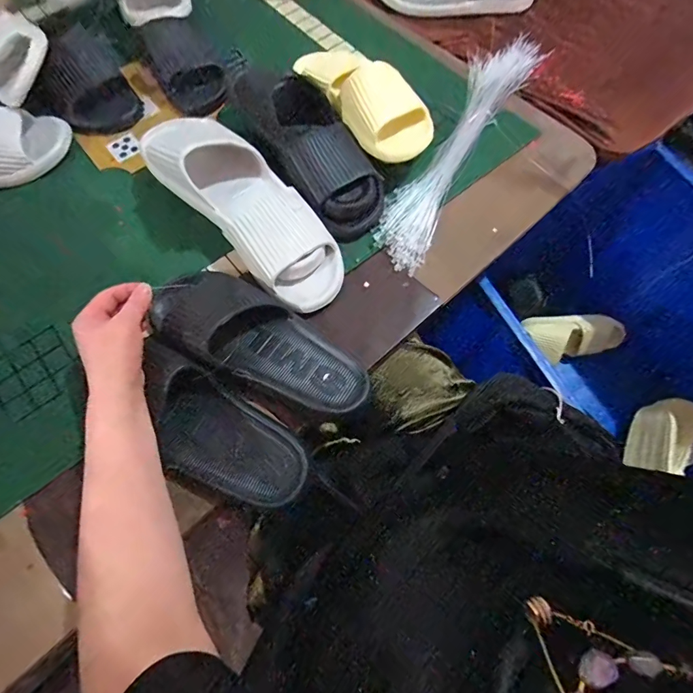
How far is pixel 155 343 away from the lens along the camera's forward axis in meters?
0.454

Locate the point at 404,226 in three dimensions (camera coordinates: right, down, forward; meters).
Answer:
(0.075, -0.156, 0.522)

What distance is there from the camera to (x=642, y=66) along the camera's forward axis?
2.364 feet

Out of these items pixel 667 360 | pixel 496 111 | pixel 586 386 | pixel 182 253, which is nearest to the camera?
pixel 182 253

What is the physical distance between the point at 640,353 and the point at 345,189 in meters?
0.838

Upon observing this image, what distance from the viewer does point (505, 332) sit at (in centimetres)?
62.2

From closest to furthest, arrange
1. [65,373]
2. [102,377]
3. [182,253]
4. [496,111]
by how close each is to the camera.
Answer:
1. [102,377]
2. [65,373]
3. [182,253]
4. [496,111]

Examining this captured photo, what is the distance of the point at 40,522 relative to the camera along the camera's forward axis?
41.1 cm

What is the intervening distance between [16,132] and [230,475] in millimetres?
560

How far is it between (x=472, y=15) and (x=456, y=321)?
1.757 feet

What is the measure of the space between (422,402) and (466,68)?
0.538 meters

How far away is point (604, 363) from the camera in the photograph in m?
1.012

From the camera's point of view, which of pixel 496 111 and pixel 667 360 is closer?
pixel 496 111

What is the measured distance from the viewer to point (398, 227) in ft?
1.712

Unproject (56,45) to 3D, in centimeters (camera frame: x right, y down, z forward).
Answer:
(-43.5, -45.2, 59.4)

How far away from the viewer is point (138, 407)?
38.8 centimetres

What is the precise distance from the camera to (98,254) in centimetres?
53.4

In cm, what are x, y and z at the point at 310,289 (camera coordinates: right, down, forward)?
(-4.3, -6.9, 48.0)

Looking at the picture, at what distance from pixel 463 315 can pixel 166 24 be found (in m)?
0.680

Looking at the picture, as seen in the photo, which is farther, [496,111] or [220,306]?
[496,111]

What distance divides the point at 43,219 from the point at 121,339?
30.0cm

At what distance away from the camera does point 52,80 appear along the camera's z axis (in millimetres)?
599

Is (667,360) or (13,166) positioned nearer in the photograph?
(13,166)
